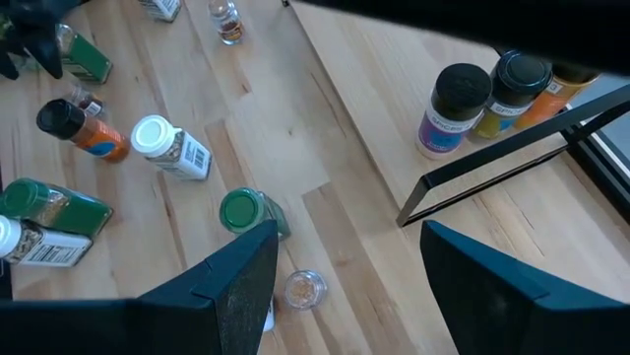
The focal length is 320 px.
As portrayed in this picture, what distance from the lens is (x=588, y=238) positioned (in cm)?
35.3

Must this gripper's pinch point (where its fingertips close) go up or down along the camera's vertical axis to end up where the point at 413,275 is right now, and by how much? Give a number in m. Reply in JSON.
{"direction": "down", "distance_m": 0.092}

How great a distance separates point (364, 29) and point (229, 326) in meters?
0.44

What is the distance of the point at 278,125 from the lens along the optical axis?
1.478 ft

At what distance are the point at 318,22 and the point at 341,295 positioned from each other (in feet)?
1.19

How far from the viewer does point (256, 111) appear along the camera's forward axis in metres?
0.46

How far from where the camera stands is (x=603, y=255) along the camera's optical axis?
34.6 centimetres

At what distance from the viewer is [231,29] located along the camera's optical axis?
1.589ft

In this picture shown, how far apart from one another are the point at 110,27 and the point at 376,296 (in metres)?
0.62

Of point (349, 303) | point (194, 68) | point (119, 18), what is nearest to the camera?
point (349, 303)

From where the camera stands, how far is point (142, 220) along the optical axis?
0.43m

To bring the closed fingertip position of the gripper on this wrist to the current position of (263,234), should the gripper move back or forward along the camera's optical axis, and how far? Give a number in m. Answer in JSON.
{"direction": "back", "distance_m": 0.017}

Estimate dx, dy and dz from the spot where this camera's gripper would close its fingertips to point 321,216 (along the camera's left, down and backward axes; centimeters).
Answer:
(1.1, 2.8, -29.3)

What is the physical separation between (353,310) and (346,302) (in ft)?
0.04

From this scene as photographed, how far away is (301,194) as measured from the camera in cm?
41.4

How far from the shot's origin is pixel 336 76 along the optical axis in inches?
16.24

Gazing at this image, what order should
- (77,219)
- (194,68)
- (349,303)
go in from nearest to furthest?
(349,303), (77,219), (194,68)

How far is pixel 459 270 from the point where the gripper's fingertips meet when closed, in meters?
0.04

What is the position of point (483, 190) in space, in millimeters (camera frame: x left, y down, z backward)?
(-197, 14, -386)

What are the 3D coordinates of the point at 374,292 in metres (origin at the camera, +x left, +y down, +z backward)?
(-0.061, 0.130, -0.366)

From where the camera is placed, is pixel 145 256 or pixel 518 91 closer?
pixel 518 91

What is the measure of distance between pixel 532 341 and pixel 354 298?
32.7cm

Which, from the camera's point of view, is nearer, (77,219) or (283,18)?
(77,219)

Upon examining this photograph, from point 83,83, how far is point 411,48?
52.7 cm

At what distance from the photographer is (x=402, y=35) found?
419mm

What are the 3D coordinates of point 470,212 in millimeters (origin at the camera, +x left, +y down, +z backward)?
(-177, 40, -380)
